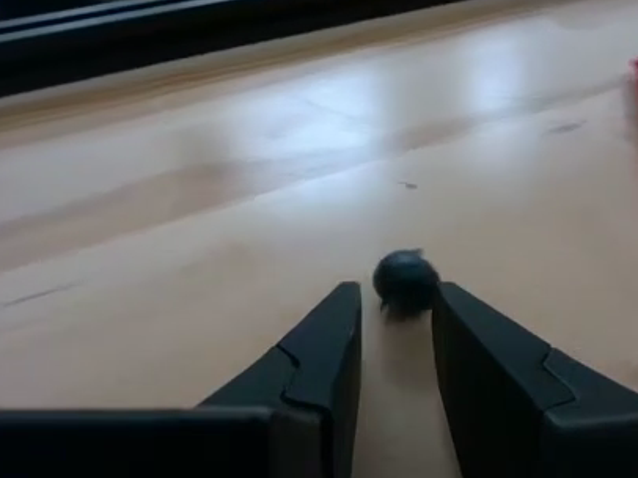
Q1. Set the gripper width for the small dark ball: how wide is it? Report lengths in millimetres.
A1. 14 mm.

